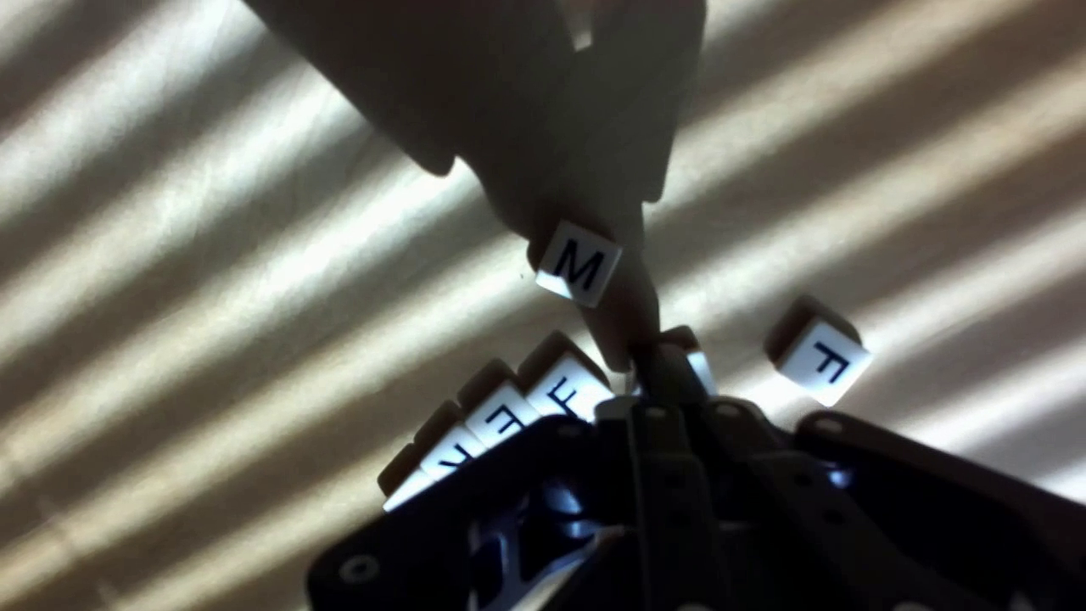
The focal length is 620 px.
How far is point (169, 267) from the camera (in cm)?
17.9
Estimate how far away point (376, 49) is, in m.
0.161
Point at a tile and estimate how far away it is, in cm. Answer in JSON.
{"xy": [579, 264], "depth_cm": 16.5}
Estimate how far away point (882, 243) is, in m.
0.163
